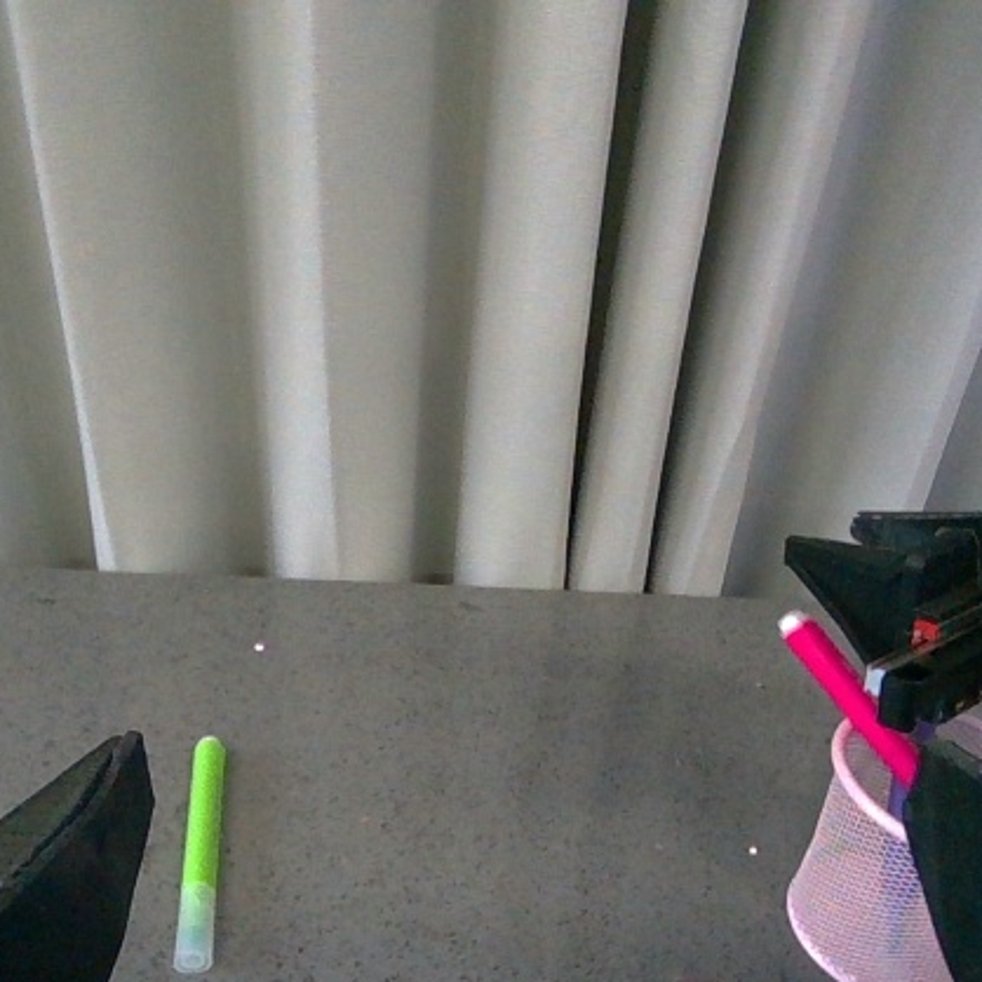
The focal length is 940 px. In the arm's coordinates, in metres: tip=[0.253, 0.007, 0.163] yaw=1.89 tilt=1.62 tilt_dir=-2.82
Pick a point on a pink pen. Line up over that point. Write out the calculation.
Pink pen: at (802, 633)
Spot straight below the gripper: below the image
Offset right in the image ~ 0.114 m
Offset up in the image ~ 0.182 m
Image right, in the arm's axes = (cos(yaw), sin(yaw)) = (cos(1.89), sin(1.89)) = (-0.314, 0.949)
Image up, in the arm's axes = (-sin(yaw), cos(yaw)) = (-0.949, -0.314)
Move = offset right * image right + offset up * image up = 0.114 * (-0.314, 0.949) + 0.182 * (-0.949, -0.314) = (-0.209, 0.051) m
New position = tip + move = (0.253, 0.007) + (-0.209, 0.051) = (0.044, 0.058) m
Length of the move = sqrt((-0.209)**2 + 0.051**2) = 0.215 m
Lined up before moving (within 0.02 m)? 0.215 >= 0.02, so no
